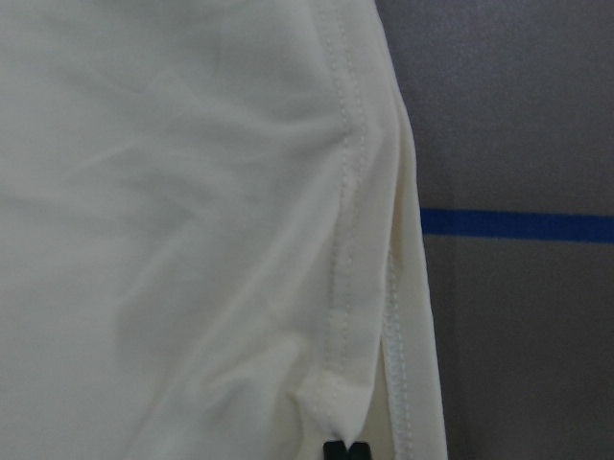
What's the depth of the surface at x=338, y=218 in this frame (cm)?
Looks like 15.7 centimetres.
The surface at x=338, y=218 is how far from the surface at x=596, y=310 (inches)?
The distance is about 3.9 inches.
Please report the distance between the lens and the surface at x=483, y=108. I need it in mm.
The surface at x=483, y=108 sits about 166 millimetres away.
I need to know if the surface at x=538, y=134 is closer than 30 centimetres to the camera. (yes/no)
yes
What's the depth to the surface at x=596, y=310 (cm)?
16.0 centimetres, roughly.
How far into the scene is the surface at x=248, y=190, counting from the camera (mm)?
Depth: 165 millimetres.
